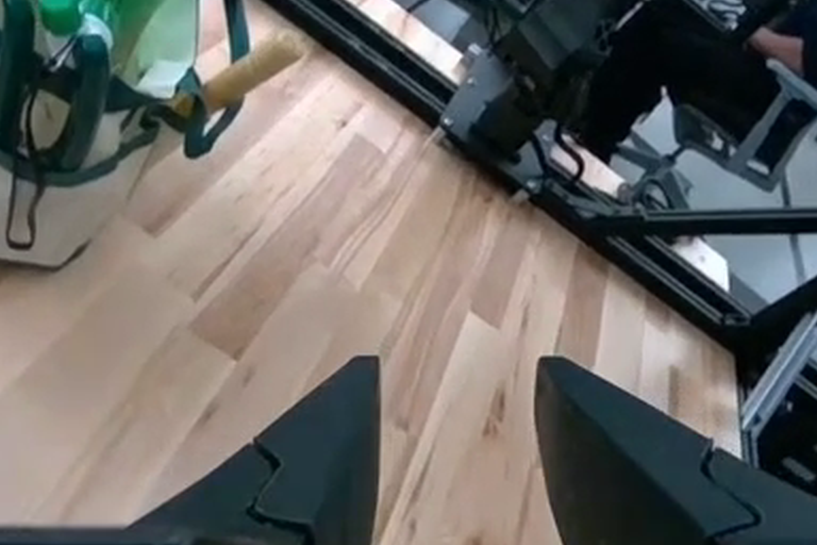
Along the direction of approach, how far does the bag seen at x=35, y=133 lie ahead of the tips (centimeters)? Number only.
21.9
How far should the hand move laterally to line up with the bag (centimeters)? Number only. Count left as positive.
17.6
vertical gripper-frame offset to the bag (centimeters)? Number only. Use signs: + is down.
-1.1
The wooden handle seen at x=275, y=56: offset from the fingertips, in the hand frame (centimeters)? Number only. Positive means left and down and forward.
(7.2, -4.2, 26.9)
